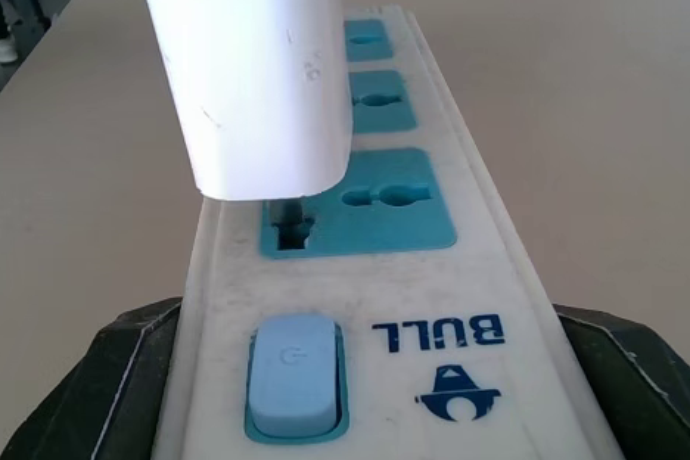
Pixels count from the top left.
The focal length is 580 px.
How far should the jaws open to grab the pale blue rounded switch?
About 1.1 cm
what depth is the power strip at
About 6.7 cm
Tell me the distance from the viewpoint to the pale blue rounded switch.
About 7.2 cm
